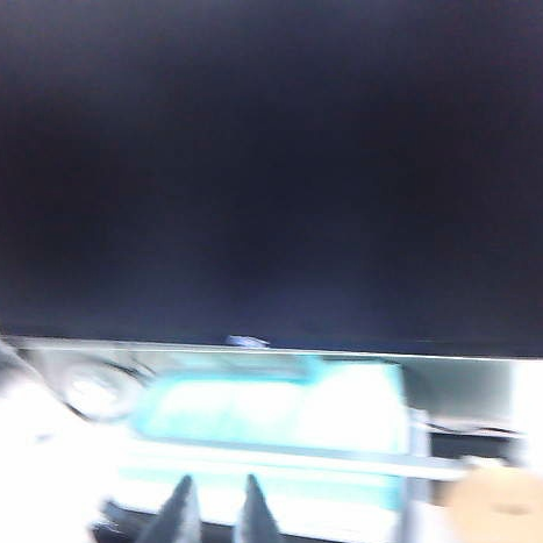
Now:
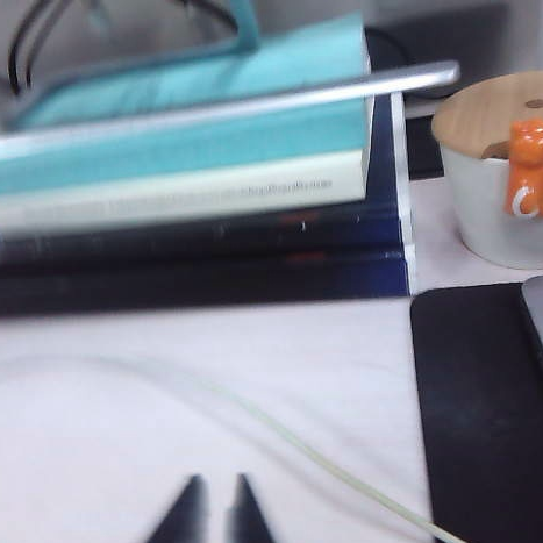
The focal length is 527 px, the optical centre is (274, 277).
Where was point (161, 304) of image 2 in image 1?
out of view
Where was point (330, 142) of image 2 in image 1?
[367, 501]
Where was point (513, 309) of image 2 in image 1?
out of view
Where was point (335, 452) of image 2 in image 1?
out of view
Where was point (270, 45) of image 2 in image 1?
[327, 379]
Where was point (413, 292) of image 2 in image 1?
out of view
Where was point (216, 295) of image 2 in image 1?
out of view
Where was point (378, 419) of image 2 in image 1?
out of view
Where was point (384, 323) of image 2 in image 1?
out of view
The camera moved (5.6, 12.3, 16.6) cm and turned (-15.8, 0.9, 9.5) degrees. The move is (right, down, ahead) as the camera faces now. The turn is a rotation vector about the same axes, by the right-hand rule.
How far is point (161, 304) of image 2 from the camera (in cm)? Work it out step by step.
Same point in image 1: out of view, so can't triangulate
Estimated depth: about 33.9 cm
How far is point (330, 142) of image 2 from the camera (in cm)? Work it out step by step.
Same point in image 1: (367, 501)
Lens distortion: small
With the camera's turn undone = (367, 501) rotated by (15.8, -0.9, -9.5) degrees = (374, 328)
Disparity in y = 328 - 142 = 186 px
Pixels from centre = 328 - 277 = 51 px
Depth = (focal length * move down - pixels from centre * move ahead) / disparity = (527 * 12.3 - 51 * 16.6) / 186 = (6482.1 - 846.6) / 186 = 5635.5 / 186 = 30.3 cm
